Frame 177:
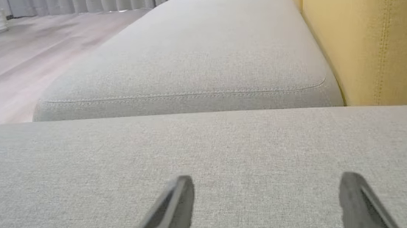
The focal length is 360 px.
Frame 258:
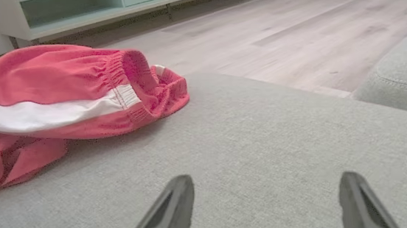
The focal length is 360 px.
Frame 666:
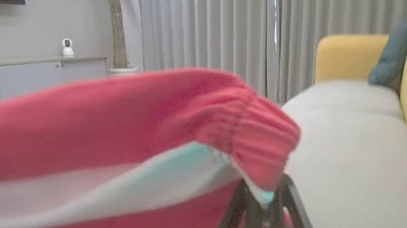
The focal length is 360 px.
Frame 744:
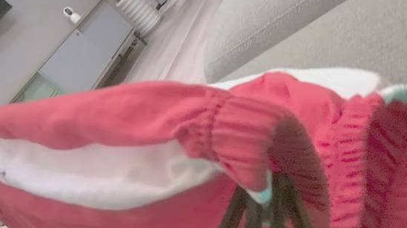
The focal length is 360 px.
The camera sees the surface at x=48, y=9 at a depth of 322.5 cm.
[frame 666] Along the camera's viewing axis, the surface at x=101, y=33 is 367.0 cm out.
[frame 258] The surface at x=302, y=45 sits 177.6 cm from the camera.
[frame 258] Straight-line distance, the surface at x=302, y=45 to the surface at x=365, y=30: 41.5 cm.
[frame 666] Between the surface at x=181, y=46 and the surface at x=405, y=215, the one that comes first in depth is the surface at x=405, y=215.
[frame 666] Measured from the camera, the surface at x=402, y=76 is 204.4 cm away.
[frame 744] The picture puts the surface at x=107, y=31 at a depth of 311.0 cm.
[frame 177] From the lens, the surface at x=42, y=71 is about 212.4 cm away.
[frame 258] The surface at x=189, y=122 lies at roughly 37.3 cm from the camera.
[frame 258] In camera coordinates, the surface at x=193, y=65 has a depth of 173.9 cm.
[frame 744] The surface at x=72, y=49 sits 279.3 cm from the camera.
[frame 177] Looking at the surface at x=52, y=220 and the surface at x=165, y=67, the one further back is the surface at x=165, y=67.
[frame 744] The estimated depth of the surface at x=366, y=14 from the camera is 27.5 cm.
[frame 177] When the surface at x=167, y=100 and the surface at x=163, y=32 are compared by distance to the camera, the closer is the surface at x=167, y=100.
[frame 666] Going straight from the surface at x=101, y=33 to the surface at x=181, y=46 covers 84.8 cm.
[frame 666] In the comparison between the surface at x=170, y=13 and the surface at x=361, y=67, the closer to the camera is the surface at x=361, y=67.
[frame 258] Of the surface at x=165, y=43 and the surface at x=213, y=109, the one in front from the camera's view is the surface at x=213, y=109.
